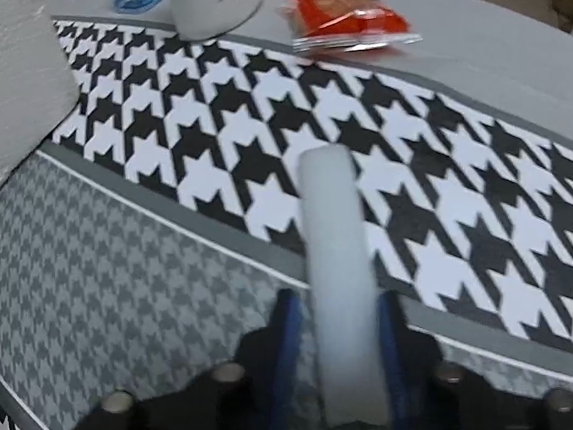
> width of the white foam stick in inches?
1 inch
